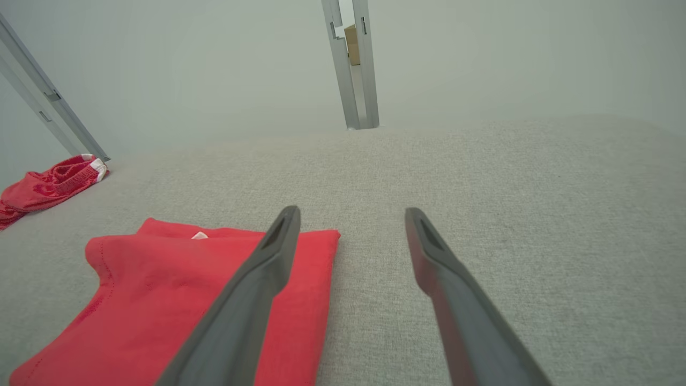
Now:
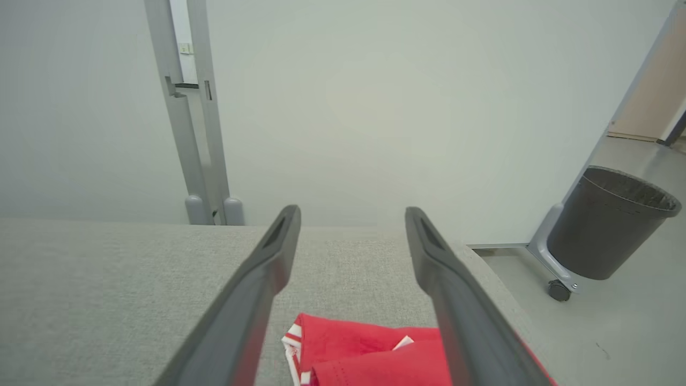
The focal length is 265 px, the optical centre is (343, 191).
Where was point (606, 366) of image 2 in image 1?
out of view
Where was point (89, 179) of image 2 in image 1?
[277, 121]
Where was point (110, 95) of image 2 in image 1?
[290, 48]
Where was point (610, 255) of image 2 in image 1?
out of view
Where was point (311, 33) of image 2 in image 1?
out of view
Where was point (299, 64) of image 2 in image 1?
out of view
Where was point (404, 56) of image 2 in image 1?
out of view
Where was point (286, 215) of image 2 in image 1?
on the gripper
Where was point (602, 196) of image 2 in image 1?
out of view
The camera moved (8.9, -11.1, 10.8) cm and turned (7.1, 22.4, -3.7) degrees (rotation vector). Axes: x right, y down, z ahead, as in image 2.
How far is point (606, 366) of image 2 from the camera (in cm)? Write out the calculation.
Same point in image 1: out of view, so can't triangulate
Depth ≈ 64.2 cm
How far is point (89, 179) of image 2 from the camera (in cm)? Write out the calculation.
Same point in image 1: (277, 121)
Lens distortion: too large to triangulate
Depth ≈ 56.8 cm
